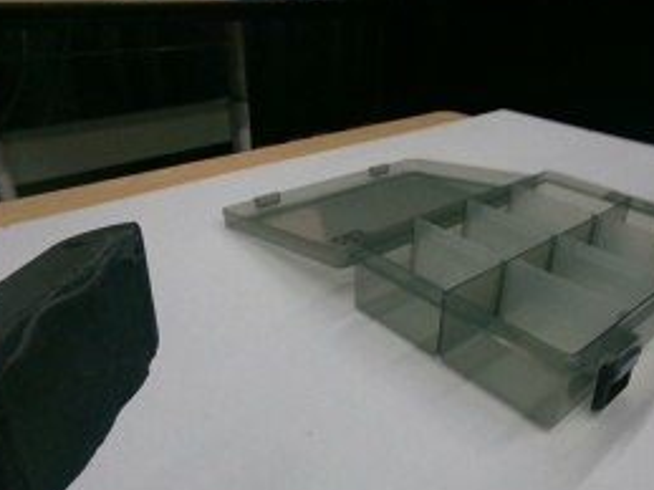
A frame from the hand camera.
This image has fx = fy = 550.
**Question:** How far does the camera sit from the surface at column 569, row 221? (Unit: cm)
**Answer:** 33.9 centimeters

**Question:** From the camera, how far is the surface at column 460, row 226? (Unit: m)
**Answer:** 0.348 meters

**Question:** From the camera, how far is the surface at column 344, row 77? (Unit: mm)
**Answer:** 2781 millimeters

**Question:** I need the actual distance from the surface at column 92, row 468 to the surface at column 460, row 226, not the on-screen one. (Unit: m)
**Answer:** 0.243 meters

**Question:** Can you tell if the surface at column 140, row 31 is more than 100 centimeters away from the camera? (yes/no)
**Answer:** yes

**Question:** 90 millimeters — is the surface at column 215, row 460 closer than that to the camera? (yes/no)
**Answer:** no

